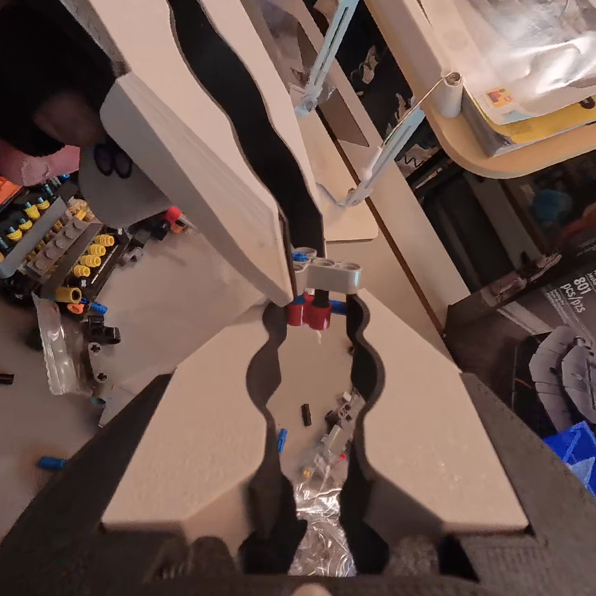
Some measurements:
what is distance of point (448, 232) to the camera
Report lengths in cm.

Approx. 135.5 cm

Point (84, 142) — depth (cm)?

Approx. 11.5 cm

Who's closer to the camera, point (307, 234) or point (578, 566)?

Point (578, 566)

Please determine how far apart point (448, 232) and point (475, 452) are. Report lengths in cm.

Approx. 139.2 cm

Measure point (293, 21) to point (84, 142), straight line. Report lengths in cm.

Approx. 68.4 cm

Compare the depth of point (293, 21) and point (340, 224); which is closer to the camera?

Point (340, 224)

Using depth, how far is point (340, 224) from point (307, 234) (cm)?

Approx. 33.1 cm

